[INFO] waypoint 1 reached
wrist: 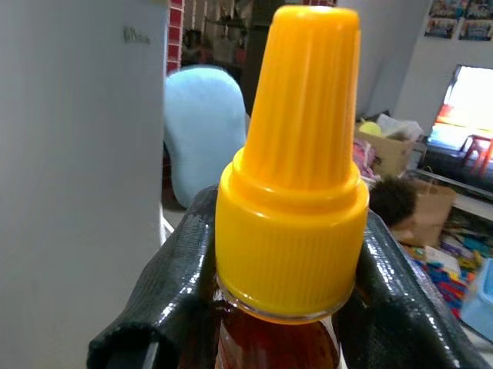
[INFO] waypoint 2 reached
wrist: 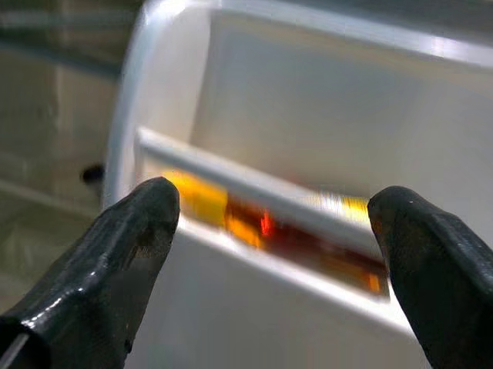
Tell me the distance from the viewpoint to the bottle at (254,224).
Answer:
0.170 m
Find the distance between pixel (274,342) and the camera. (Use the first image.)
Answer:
0.065 m
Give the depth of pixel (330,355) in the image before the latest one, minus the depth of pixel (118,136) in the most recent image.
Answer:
-0.099 m
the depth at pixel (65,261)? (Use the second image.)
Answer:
0.061 m
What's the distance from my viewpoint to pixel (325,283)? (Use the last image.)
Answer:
0.156 m
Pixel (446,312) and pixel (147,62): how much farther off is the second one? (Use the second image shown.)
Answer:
0.101 m
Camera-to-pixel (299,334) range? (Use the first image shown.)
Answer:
0.065 m
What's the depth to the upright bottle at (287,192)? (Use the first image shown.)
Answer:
0.055 m
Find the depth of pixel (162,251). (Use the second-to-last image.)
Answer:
0.064 m
